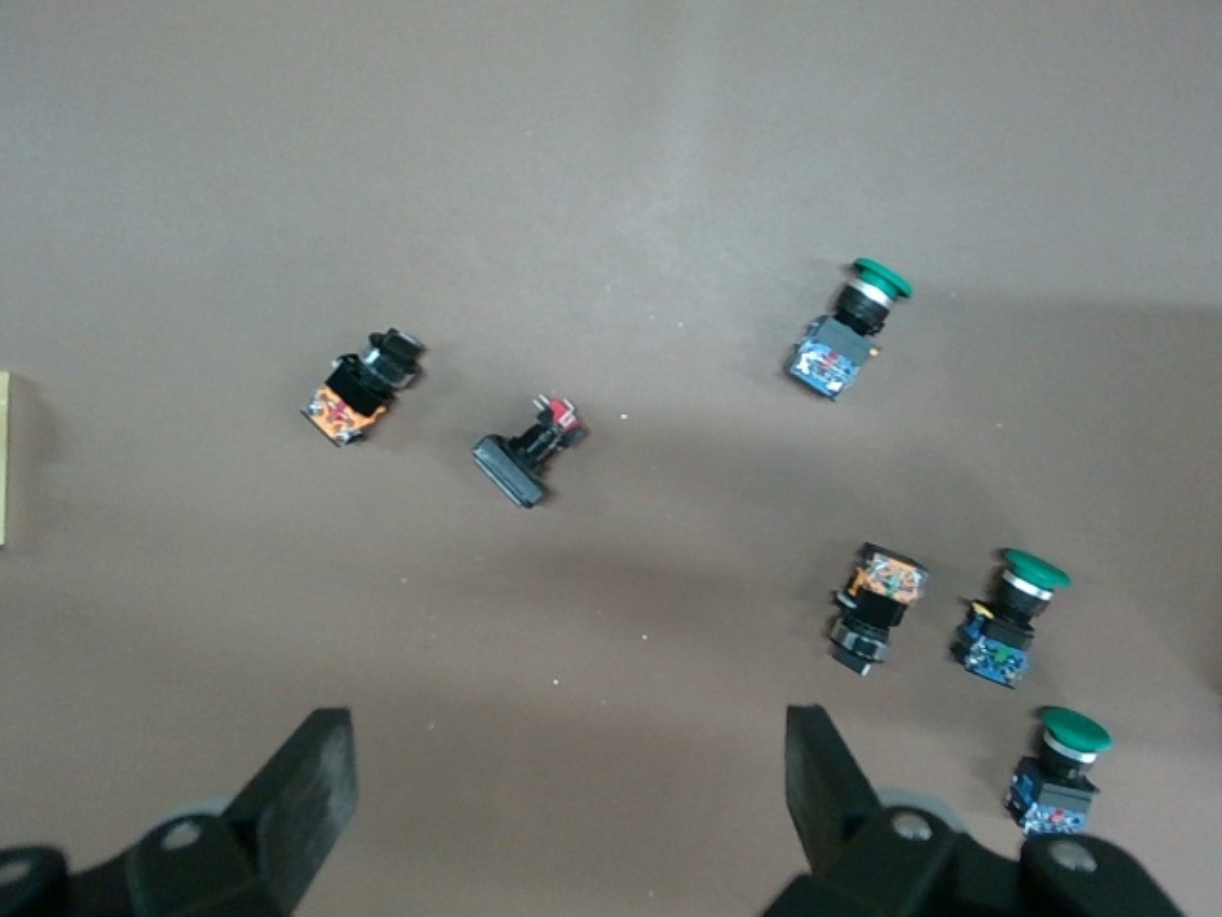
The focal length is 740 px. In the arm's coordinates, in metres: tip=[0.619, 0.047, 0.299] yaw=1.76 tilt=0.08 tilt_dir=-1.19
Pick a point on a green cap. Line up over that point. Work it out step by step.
Green cap: at (871, 272)
Where the gripper would land: (631, 492)
Offset right in the image ≈ 0.139 m
Offset up in the image ≈ 0.130 m
Image right, in the arm's axes = (cos(yaw), sin(yaw)) = (cos(1.76), sin(1.76)) = (-0.188, 0.982)
Image up, in the arm's axes = (-sin(yaw), cos(yaw)) = (-0.982, -0.188)
Move = offset right × image right + offset up × image up = 0.139 × (-0.188, 0.982) + 0.130 × (-0.982, -0.188) = (-0.154, 0.112) m
Target = tip + move = (0.619, 0.047) + (-0.154, 0.112) = (0.465, 0.159) m
Distance to move = √((-0.154)² + 0.112²) = 0.190 m
Lined up before the move (within 0.02 m)? 0.190 ≥ 0.02, so no
